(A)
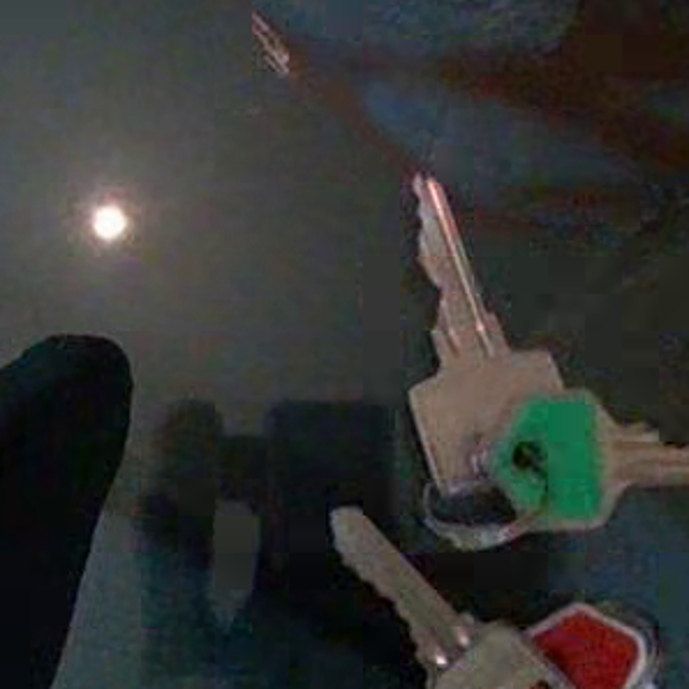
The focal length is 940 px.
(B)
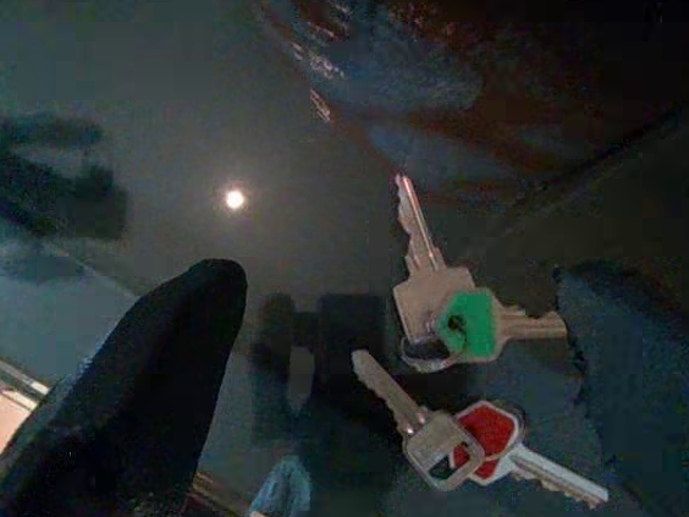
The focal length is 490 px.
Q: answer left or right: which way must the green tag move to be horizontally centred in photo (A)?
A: left
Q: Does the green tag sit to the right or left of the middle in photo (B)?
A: right
